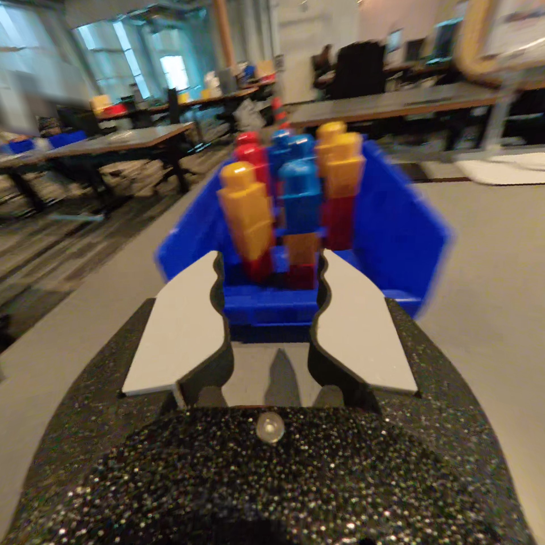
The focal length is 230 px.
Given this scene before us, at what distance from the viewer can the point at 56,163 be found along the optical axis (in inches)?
92.80

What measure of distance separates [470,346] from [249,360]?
192 millimetres

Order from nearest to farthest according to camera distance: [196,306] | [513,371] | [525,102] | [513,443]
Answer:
[196,306]
[513,443]
[513,371]
[525,102]

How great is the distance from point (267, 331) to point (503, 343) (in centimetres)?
20.5

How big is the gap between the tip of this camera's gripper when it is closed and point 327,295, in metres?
0.057

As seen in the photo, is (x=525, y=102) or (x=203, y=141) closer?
(x=525, y=102)

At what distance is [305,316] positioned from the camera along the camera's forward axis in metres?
0.200

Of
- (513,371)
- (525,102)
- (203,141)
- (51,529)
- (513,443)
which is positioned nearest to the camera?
(51,529)

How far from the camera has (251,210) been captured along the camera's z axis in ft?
0.712

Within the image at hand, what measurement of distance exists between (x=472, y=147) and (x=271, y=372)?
224.4cm

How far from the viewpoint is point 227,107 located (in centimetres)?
385.3

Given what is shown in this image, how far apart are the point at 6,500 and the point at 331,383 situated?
0.256 m

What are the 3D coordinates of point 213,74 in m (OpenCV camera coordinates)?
(-0.886, -2.987, 3.455)

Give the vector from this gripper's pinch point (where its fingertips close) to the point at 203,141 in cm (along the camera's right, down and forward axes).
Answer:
(-132.5, -251.2, 425.8)

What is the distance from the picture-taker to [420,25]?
480.1 cm

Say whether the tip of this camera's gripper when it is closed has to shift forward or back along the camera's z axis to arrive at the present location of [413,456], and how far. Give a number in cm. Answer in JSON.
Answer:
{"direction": "back", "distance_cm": 9.8}

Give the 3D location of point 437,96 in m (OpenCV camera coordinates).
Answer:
(1.051, -1.121, 1.454)

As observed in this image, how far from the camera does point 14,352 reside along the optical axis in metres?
0.259

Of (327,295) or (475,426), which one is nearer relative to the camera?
(475,426)

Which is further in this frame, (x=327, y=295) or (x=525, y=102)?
(x=525, y=102)

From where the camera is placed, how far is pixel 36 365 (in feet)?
0.794

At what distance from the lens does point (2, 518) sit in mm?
153

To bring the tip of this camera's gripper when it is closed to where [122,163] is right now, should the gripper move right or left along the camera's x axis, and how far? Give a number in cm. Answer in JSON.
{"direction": "left", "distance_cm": 296.7}

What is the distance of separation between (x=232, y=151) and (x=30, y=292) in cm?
342.0

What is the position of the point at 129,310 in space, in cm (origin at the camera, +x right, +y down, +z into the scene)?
(-17.9, 4.7, 28.6)

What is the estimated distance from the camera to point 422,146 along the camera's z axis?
2845mm

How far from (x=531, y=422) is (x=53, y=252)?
9.799ft
